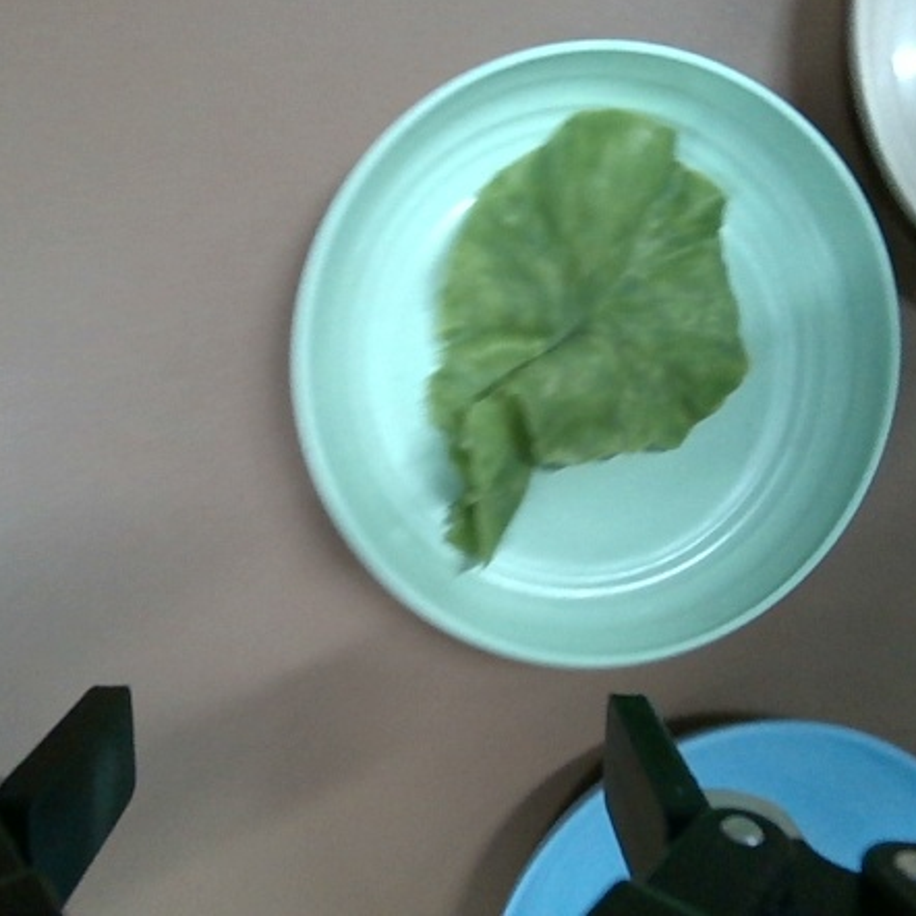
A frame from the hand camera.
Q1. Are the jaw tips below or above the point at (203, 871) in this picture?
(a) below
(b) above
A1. b

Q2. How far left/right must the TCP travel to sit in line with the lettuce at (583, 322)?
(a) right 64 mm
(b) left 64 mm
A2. a

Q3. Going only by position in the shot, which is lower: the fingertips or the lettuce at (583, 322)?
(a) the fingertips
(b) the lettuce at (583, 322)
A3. a

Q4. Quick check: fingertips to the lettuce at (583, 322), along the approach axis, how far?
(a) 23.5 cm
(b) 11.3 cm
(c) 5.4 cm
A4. b

